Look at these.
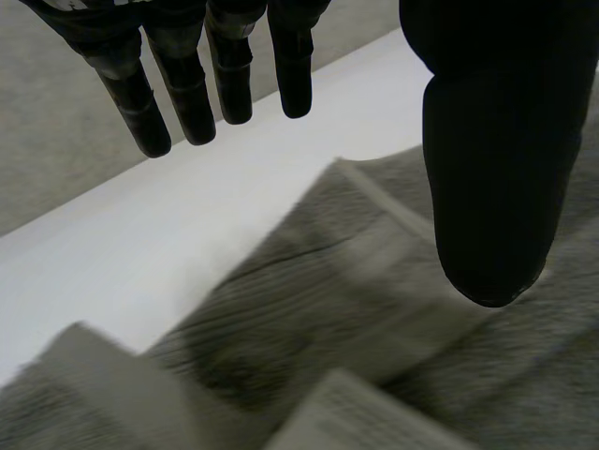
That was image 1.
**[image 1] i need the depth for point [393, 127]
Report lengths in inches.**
18.3 inches

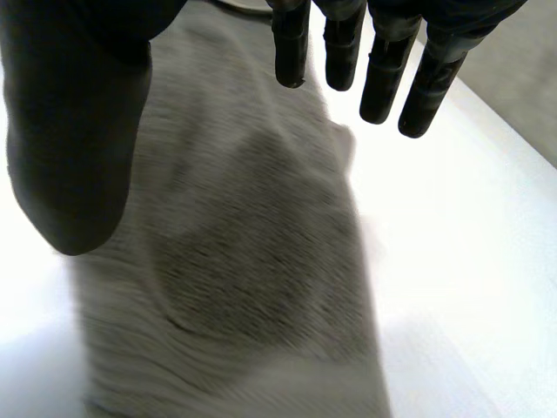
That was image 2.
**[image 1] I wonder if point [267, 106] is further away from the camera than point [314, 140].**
yes

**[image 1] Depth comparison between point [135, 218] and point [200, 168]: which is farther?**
point [200, 168]

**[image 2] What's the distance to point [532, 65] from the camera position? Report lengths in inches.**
23.3 inches

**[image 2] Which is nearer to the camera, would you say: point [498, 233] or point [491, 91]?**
point [498, 233]

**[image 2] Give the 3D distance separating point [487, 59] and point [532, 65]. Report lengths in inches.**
3.0 inches

